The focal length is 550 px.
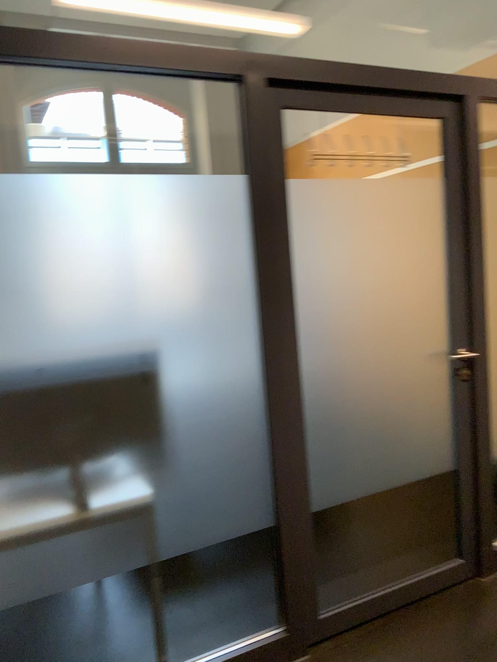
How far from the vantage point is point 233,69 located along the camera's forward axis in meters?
1.77

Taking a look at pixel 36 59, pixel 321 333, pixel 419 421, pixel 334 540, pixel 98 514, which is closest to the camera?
pixel 36 59

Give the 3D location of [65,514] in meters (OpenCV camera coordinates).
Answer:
(-0.56, 0.56, 1.67)

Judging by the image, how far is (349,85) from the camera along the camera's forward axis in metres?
2.00

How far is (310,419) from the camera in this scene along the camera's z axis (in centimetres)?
204

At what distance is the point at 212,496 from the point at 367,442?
0.68m

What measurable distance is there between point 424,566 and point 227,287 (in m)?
1.62

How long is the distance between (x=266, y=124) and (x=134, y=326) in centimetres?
80

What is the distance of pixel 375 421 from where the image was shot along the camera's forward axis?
2184 mm

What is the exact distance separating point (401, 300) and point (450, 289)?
0.84 ft

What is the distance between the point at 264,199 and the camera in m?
1.84

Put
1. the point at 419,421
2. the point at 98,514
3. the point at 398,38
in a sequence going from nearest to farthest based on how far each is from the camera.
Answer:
the point at 98,514 < the point at 419,421 < the point at 398,38

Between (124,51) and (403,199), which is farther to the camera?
(403,199)

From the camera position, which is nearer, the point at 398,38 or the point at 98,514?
the point at 98,514

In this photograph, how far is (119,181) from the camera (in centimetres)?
165

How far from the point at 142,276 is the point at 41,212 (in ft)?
1.12

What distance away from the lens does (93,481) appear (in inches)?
66.1

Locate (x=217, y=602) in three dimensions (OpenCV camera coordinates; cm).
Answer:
(-14, 117, 236)

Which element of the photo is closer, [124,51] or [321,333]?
[124,51]

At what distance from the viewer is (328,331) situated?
2.06 meters

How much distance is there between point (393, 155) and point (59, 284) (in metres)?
3.12

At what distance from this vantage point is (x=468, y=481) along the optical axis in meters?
2.39

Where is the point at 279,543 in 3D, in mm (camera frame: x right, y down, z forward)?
(113, 803, 2070)
